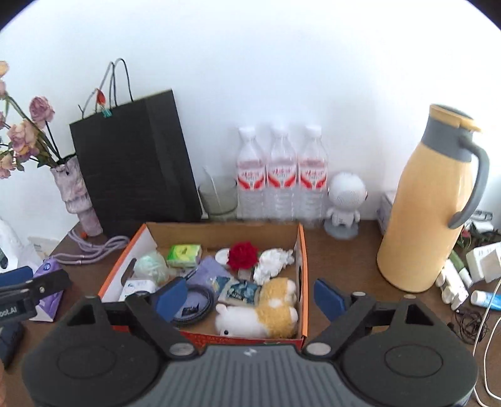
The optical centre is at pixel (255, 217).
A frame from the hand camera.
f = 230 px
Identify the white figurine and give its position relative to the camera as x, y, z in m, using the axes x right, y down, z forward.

0.187, -0.043, 0.441

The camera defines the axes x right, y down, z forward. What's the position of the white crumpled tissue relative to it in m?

0.037, 0.061, 0.406

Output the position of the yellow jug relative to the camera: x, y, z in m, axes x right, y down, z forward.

0.259, -0.018, 0.267

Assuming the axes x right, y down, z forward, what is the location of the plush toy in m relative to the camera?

0.016, 0.122, 0.295

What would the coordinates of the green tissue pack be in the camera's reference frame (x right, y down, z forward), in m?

-0.134, 0.060, 0.449

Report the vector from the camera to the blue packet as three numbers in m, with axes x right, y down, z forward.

-0.015, 0.100, 0.344

